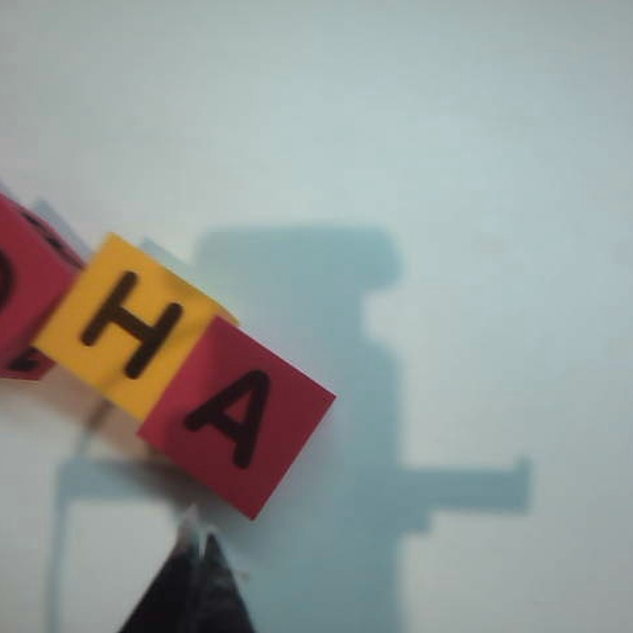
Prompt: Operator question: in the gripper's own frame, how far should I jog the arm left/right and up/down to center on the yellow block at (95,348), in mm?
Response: Left 51 mm, then down 41 mm.

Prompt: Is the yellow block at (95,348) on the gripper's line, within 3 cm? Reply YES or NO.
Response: NO.

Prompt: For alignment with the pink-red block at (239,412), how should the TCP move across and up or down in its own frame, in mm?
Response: Right 1 mm, then down 55 mm.

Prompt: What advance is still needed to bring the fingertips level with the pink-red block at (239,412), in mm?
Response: 96 mm.

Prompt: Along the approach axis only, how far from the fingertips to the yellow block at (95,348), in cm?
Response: 11.3 cm.

